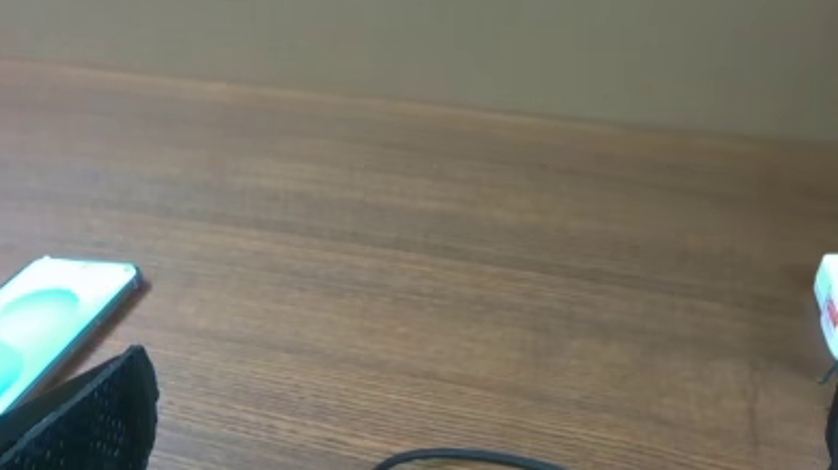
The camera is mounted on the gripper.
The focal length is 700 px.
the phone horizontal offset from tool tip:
24.3 cm to the left
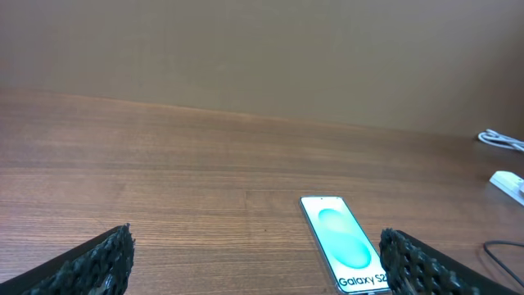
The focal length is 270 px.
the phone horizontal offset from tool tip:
10.5 cm to the right
